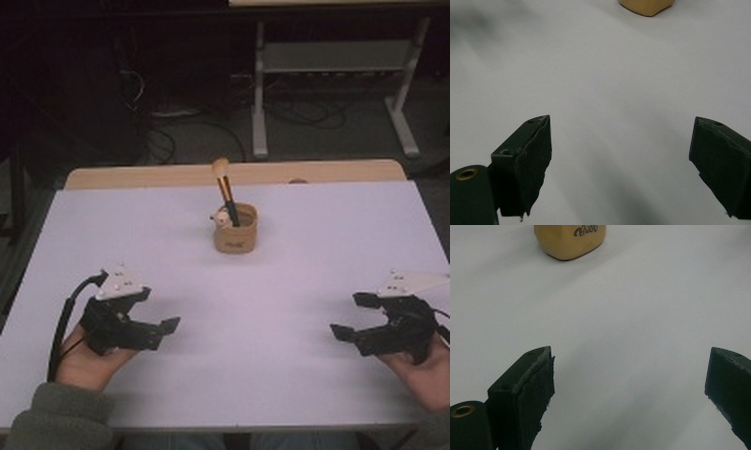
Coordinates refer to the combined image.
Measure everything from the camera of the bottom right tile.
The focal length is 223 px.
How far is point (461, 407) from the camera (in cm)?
6.6
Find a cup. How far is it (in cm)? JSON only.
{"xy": [570, 239], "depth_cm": 23.7}
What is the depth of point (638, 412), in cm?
17.0
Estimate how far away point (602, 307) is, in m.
0.224
